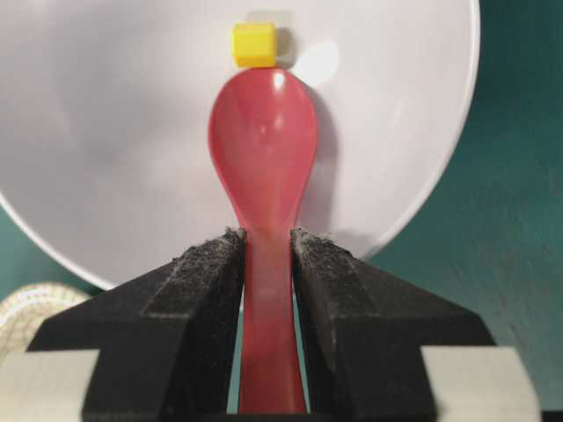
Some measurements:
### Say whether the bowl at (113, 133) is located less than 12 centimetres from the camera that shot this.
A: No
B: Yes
A

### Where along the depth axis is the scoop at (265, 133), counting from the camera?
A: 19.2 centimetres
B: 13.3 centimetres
A

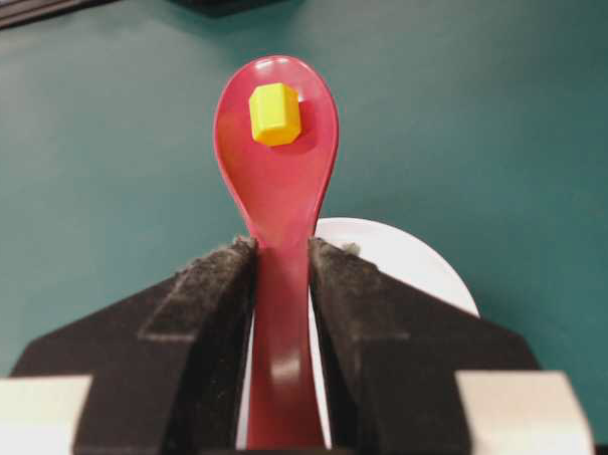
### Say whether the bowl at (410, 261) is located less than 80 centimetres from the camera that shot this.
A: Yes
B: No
A

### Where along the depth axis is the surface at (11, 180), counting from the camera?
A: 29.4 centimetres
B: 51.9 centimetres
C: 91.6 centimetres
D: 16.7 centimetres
B

